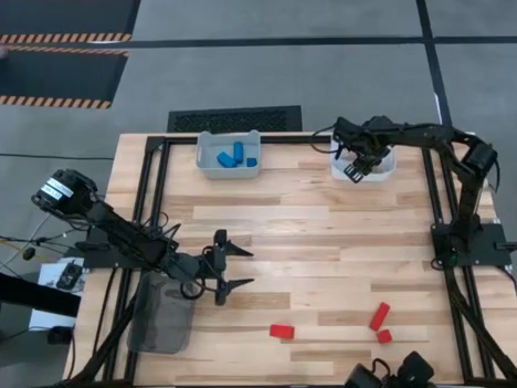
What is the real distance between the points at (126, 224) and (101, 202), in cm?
7.3
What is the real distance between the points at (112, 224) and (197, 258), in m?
0.219
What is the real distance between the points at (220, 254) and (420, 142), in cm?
52.1
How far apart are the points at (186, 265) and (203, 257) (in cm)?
9.0
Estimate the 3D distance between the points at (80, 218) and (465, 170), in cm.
77.1
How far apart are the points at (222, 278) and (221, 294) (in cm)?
5.2
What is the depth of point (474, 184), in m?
0.735
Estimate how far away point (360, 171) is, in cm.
103.2
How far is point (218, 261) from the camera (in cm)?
81.7
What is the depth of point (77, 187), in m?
0.698
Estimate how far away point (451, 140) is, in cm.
73.2
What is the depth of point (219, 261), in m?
0.819
